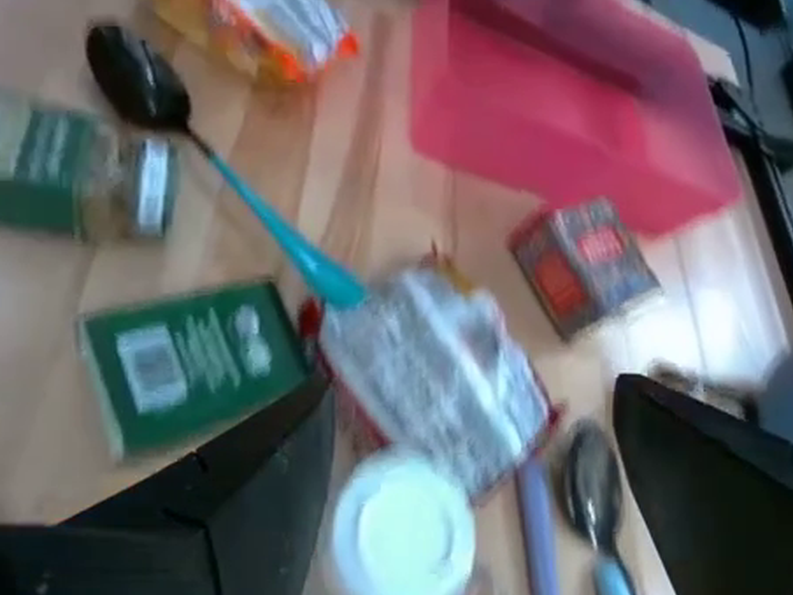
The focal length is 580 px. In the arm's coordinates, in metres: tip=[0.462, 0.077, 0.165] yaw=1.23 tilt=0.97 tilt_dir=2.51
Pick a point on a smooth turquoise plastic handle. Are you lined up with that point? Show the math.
Smooth turquoise plastic handle: at (328, 279)
Going straight down, the gripper lands at: (377, 492)
Error right in the image: about -0.008 m
Error up in the image: about 0.121 m
Image right, in the arm's axes = (cos(yaw), sin(yaw)) = (cos(1.23), sin(1.23)) = (0.334, 0.942)
Image up, in the arm's axes = (-sin(yaw), cos(yaw)) = (-0.942, 0.334)
Move = error right * image right + error up * image up = -0.008 * (0.334, 0.942) + 0.121 * (-0.942, 0.334) = (-0.117, 0.033) m
New position = tip + move = (0.462, 0.077) + (-0.117, 0.033) = (0.345, 0.110) m
Distance to move = sqrt((-0.117)^2 + 0.033^2) = 0.122 m
Lined up (within 0.02 m)? 0.122 >= 0.02, so no
